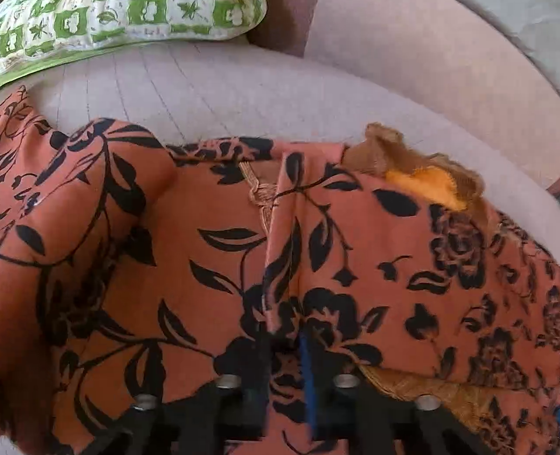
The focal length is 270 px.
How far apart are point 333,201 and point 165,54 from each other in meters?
0.27

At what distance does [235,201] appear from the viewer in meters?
0.15

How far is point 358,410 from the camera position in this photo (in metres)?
0.06

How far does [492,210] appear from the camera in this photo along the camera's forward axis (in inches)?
8.37

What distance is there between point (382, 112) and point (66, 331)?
0.35 meters

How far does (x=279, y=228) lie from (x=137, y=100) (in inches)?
7.31

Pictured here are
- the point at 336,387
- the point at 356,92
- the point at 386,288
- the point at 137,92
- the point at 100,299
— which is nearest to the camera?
the point at 336,387

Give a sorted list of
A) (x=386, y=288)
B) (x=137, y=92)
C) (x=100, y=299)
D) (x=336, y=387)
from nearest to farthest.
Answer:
(x=336, y=387) → (x=100, y=299) → (x=386, y=288) → (x=137, y=92)

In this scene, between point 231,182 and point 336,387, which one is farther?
point 231,182

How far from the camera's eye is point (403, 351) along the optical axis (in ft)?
0.42

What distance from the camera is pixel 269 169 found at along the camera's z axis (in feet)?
0.56

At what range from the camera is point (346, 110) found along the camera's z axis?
0.26 m

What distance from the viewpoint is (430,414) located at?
5.4 cm

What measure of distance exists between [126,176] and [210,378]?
9.9 cm

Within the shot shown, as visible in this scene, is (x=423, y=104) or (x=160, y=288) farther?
(x=423, y=104)

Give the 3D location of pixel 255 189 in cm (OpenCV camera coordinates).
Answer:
(-1.5, -2.3, 16.2)

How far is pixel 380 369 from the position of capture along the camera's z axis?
0.12 m

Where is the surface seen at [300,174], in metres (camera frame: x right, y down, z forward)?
(0.013, -0.034, 0.168)

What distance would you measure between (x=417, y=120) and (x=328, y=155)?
8.17 inches

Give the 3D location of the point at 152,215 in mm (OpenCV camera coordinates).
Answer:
(-70, -8, 137)

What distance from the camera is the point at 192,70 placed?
0.24m

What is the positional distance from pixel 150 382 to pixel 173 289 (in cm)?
4.7
